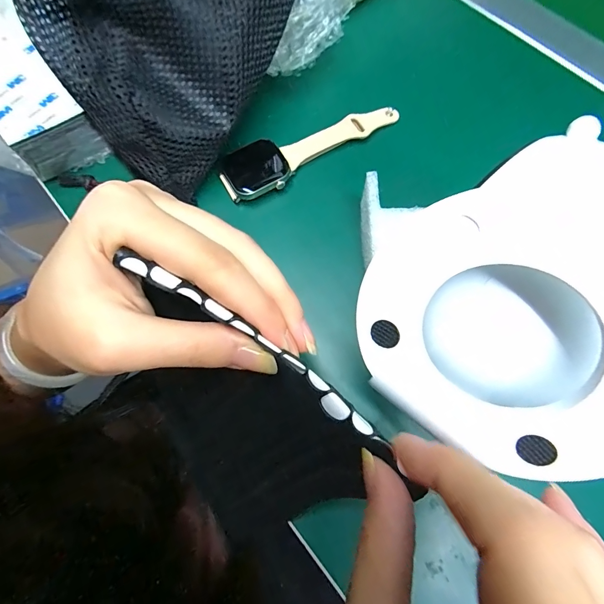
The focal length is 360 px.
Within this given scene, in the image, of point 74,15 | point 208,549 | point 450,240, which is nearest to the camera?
point 450,240

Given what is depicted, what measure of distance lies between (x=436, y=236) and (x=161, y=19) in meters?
0.18

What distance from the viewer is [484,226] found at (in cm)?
9.4

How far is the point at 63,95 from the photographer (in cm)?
22.6

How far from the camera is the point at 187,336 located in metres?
0.12

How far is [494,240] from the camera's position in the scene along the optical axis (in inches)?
3.72

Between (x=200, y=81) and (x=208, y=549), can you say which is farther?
(x=208, y=549)

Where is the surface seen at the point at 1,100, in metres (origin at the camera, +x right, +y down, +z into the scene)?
(-0.189, -0.127, 0.225)

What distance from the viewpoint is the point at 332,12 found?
23.6 centimetres

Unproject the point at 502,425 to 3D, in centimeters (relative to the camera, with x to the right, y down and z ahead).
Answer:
(6.1, 3.7, 11.1)

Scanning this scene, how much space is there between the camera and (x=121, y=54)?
0.19m

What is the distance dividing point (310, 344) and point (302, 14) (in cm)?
24.1

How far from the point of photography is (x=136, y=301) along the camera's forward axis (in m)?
0.12

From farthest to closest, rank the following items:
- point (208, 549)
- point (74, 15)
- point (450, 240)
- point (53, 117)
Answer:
point (208, 549), point (53, 117), point (74, 15), point (450, 240)

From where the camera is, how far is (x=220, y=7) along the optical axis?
186mm

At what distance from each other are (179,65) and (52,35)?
60 mm

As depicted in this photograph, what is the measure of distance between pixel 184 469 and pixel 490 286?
0.27 m

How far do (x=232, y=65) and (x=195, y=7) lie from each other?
30 millimetres

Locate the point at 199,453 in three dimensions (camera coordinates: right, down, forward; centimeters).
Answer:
(-8.1, 12.0, 29.3)

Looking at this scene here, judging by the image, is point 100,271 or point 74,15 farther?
point 74,15

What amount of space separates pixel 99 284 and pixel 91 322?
12 millimetres

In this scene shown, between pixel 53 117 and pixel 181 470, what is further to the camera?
pixel 181 470

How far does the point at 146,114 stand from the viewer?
0.615 ft
